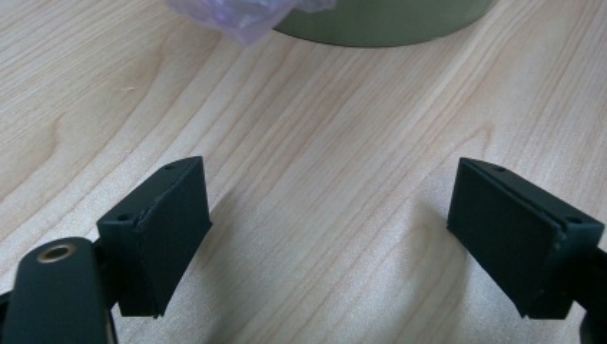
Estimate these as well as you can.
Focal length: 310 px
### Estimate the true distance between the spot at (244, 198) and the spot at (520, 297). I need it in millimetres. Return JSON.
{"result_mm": 80}

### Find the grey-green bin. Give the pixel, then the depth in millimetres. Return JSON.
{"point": [387, 17], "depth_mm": 118}

